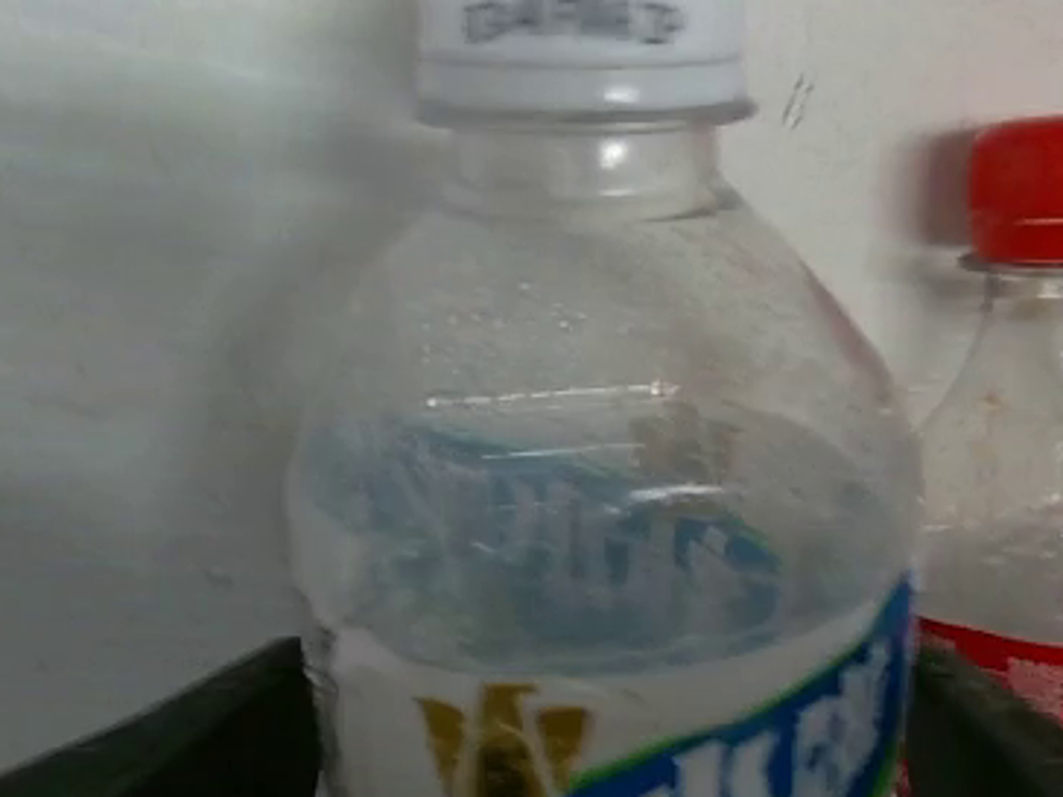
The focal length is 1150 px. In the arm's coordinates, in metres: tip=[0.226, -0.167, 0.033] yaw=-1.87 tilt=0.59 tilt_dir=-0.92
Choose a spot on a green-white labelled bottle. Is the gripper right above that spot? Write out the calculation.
Green-white labelled bottle: pixel (617, 789)
Going straight down, the gripper lands at: (611, 665)
Error right in the picture ≈ -0.015 m
Error up in the picture ≈ 0.014 m, ignoring height (the point only appears below the landing spot because of the viewpoint)
Picture right, in the arm's axes = (cos(yaw), sin(yaw)) = (cos(-1.87), sin(-1.87)) = (-0.295, -0.956)
Picture up, in the arm's axes = (-sin(yaw), cos(yaw)) = (0.956, -0.295)
Move = error right × picture right + error up × picture up = -0.015 × (-0.295, -0.956) + 0.014 × (0.956, -0.295) = (0.018, 0.010) m
New position = tip + move = (0.226, -0.167) + (0.018, 0.010) = (0.244, -0.157) m
Length of the move = √(0.018² + 0.010²) = 0.021 m
Lined up (within 0.02 m)? 0.021 ≥ 0.02, so no
